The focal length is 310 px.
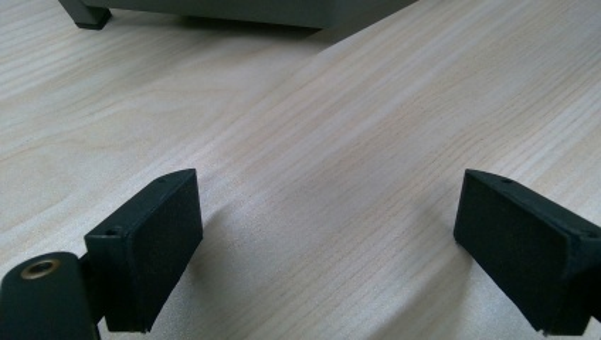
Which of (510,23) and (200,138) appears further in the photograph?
(510,23)

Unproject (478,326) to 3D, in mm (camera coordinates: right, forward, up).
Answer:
(51, 87, -45)

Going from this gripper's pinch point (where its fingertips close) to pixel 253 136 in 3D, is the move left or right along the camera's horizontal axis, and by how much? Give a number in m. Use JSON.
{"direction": "left", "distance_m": 0.028}

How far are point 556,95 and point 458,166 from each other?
0.199 ft

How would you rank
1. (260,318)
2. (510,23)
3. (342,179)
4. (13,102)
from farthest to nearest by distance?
(510,23) → (13,102) → (342,179) → (260,318)

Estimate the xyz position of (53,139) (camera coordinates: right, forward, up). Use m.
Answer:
(-0.099, 0.122, 0.012)

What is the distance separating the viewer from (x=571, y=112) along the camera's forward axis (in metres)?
0.12

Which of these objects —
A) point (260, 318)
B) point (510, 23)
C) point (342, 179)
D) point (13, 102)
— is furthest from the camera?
point (510, 23)

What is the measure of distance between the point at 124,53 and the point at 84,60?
18mm

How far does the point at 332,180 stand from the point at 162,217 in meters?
0.06

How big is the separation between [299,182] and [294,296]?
3.9 cm

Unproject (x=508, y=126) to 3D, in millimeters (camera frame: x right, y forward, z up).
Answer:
(83, 122, 17)

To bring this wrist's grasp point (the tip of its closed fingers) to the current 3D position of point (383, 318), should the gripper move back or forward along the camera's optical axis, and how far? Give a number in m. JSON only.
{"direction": "back", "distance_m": 0.025}

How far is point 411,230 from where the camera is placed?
0.10 metres

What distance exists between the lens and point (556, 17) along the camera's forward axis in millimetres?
155

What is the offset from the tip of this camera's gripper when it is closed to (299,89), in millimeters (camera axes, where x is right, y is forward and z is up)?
(-10, 18, 42)

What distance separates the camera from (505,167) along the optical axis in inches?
4.44

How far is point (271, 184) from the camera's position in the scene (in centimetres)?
11.0

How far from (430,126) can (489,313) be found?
6.8cm

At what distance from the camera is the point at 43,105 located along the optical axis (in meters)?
0.13

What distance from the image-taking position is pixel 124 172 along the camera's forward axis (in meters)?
0.11

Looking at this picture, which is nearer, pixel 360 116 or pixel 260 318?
pixel 260 318

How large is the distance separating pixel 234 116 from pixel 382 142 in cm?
6.0

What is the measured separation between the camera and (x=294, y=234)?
4.00 inches

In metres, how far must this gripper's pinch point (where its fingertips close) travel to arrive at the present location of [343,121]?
0.03

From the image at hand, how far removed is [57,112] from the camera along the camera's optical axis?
0.13 metres

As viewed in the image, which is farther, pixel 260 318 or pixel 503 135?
pixel 503 135
